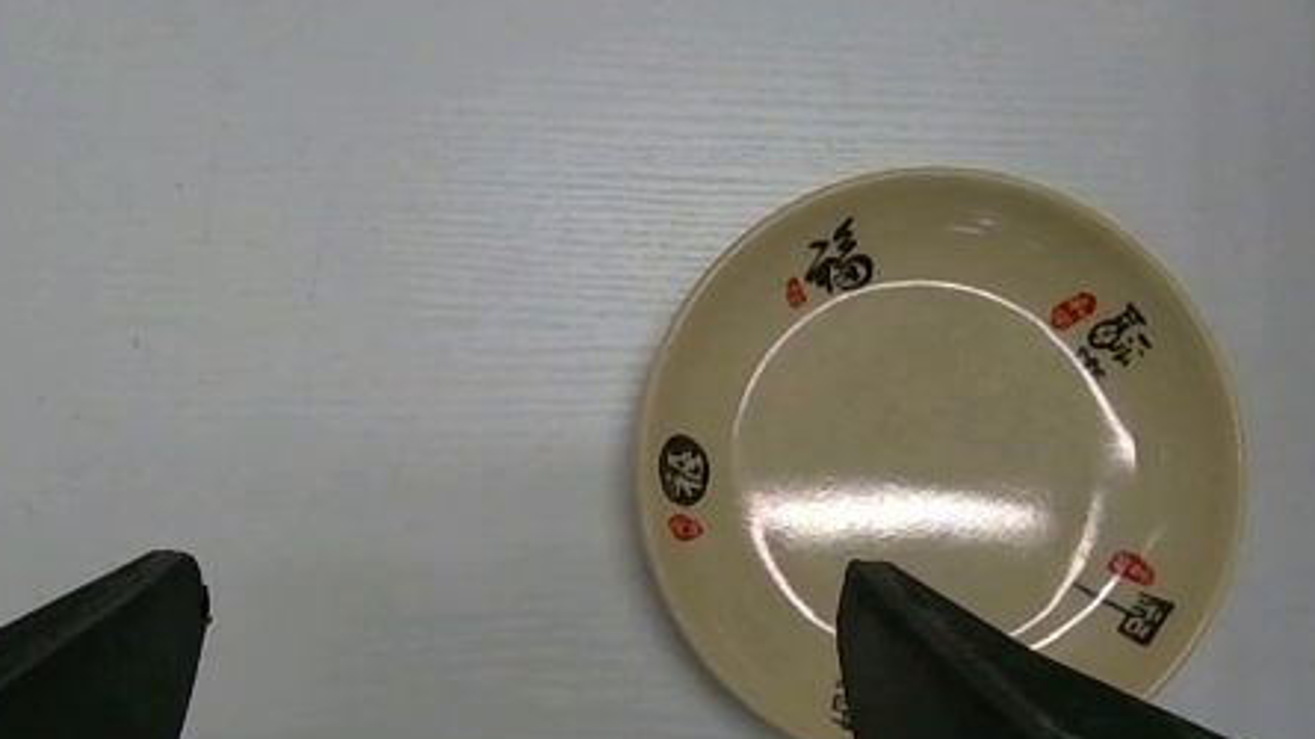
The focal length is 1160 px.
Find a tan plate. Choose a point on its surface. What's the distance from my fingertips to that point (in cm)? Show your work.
Where the fingertips would meet: pixel (512, 585), depth ≈ 14.9 cm
Tan plate: pixel (935, 370), depth ≈ 30.0 cm
Forward = object depth − fingertip depth = 30.0 − 14.9 = 15.1 cm
Right of the fingertips ≈ 10.4 cm
Down from the fingertips ≈ -3.8 cm
Total distance = √(forward² + right² + down²) = √(15.1² + 10.4² + (-3.8)²) = 18.7 cm
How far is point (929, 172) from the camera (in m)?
0.290
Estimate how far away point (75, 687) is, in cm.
11.3
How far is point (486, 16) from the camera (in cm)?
31.2
